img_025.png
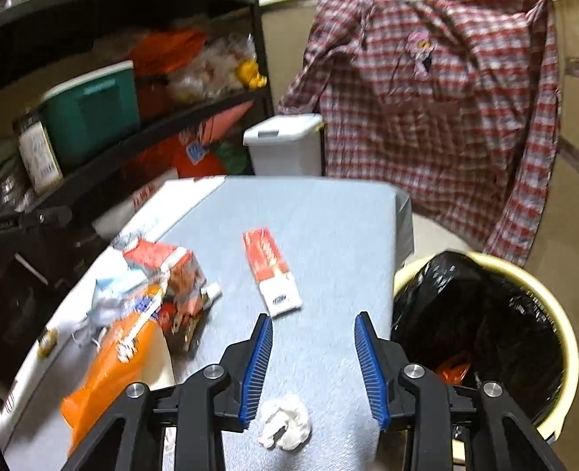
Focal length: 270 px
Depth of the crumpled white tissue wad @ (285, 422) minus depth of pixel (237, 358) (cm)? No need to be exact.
7
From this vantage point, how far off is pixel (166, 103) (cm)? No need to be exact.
63
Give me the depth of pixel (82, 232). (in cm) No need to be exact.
45
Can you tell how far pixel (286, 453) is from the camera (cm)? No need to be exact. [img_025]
15
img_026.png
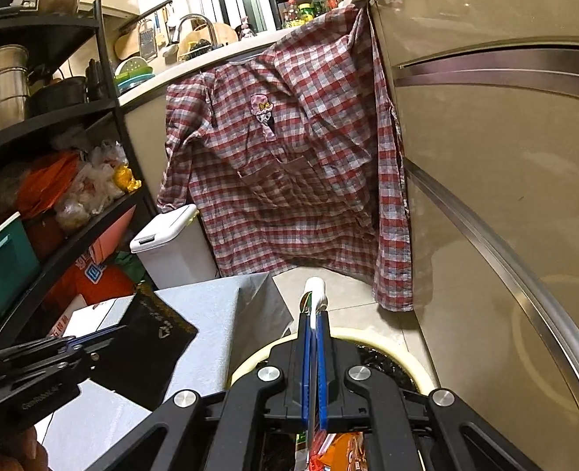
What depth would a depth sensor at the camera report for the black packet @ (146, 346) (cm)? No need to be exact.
17
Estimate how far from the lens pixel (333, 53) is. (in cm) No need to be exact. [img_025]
69
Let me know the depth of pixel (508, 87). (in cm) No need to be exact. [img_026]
13
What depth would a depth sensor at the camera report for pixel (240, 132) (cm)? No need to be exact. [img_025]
95
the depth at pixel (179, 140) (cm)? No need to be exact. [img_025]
66
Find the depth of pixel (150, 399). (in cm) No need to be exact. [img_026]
16
